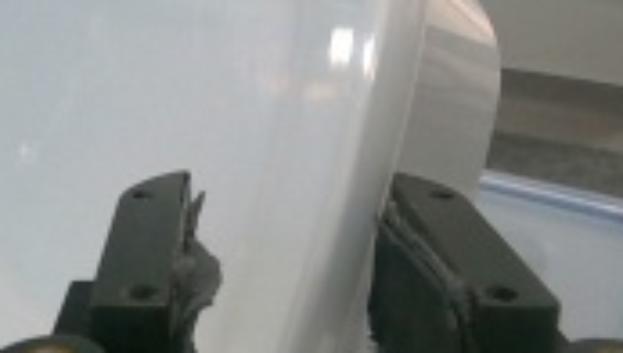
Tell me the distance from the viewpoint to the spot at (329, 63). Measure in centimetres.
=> 10.0 centimetres.
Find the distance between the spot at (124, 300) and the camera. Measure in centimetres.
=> 7.1 centimetres.
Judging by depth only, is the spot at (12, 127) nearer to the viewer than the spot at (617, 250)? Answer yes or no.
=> Yes.
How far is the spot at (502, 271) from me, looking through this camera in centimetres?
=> 8.1 centimetres.
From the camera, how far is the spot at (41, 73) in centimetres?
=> 15.1 centimetres.
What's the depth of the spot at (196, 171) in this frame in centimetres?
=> 11.7 centimetres.
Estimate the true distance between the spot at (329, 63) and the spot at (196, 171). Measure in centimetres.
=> 2.9 centimetres.
